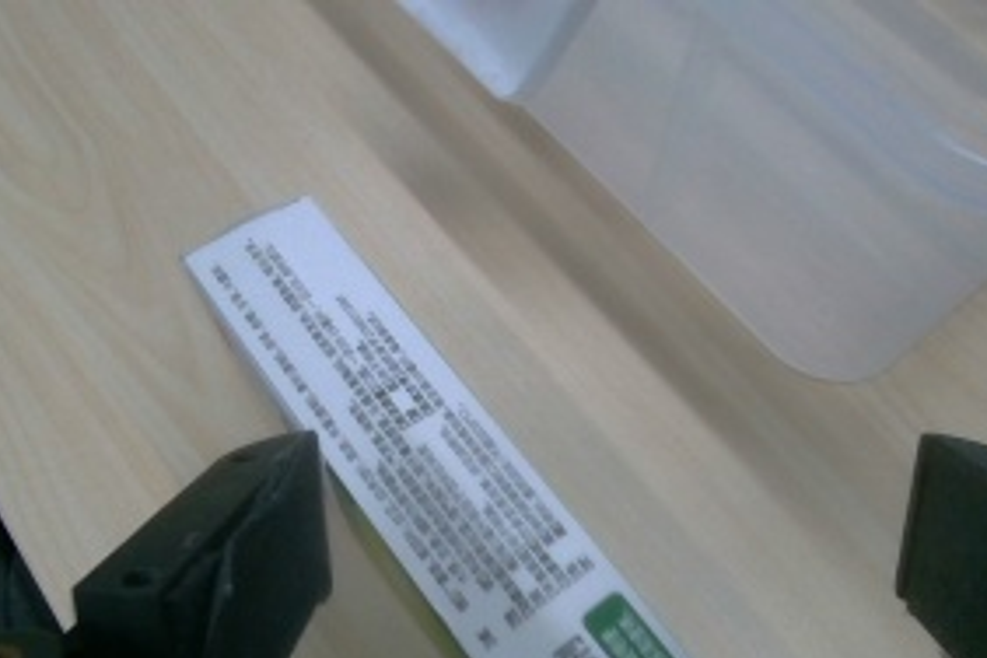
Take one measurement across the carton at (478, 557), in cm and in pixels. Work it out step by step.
True size ≈ 2.7 cm
Edge pixels: (425, 601), (556, 495)
Size in the image = √((556 − 425)² + (601 − 495)²) = 169 px
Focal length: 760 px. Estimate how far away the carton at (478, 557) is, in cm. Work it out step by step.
Depth = focal length × true size / size in the image = 760 × 2.7 / 169 = 12.1 cm
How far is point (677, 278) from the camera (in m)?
0.260
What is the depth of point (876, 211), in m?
0.254
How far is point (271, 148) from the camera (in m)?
0.267
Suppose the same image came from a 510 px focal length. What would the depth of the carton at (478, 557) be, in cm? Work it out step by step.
Depth = focal length × true size / size in the image = 510 × 2.7 / 169 = 8.1 cm
